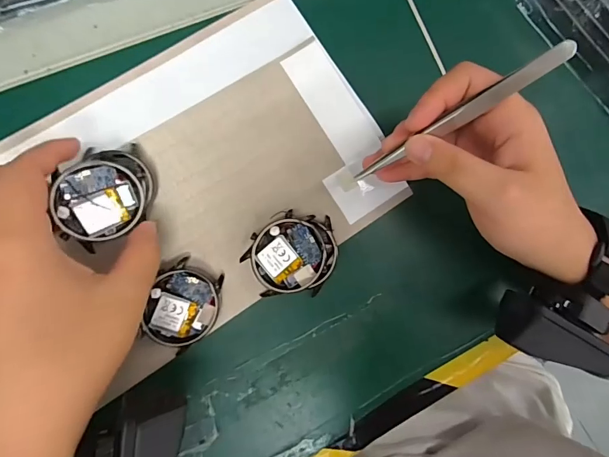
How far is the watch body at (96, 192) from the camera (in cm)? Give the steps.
Edges: (91, 148), (91, 254)
Real span parallel to the image plane ≈ 6.2 cm
Apparent span = 254 - 148 = 106 px
Focal length ≈ 400 px
Depth = focal length * real span / apparent span = 400 * 6.2 / 106 = 23.4 cm
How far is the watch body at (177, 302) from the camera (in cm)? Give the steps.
Edges: (189, 256), (158, 343)
Real span parallel to the image plane ≈ 5.7 cm
Apparent span = sqrt((189 - 158)^2 + (343 - 256)^2) = 92 px
Depth = focal length * real span / apparent span = 400 * 5.7 / 92 = 24.8 cm
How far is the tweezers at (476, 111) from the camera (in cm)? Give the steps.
Edges: (357, 180), (577, 44)
Real span parallel to the image plane ≈ 13.5 cm
Apparent span = sqrt((577 - 357)^2 + (180 - 44)^2) = 259 px
Depth = focal length * real span / apparent span = 400 * 13.5 / 259 = 20.8 cm
